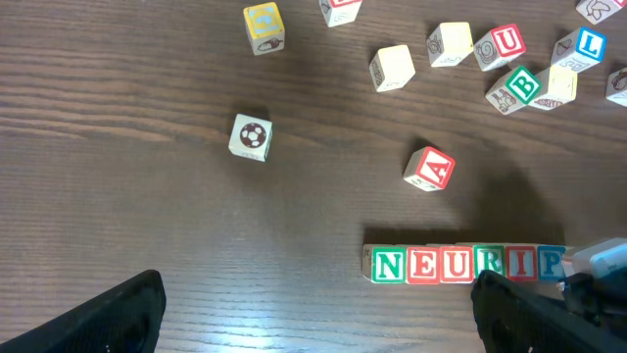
Relative to my fingers, the block at pixel (x=262, y=16) is on my left.
Relative to my fingers, the red-faced cube at pixel (x=423, y=256) is on my right.
Measured along the approach axis, the fingertips are short of the block at pixel (x=262, y=16) by 241 mm.
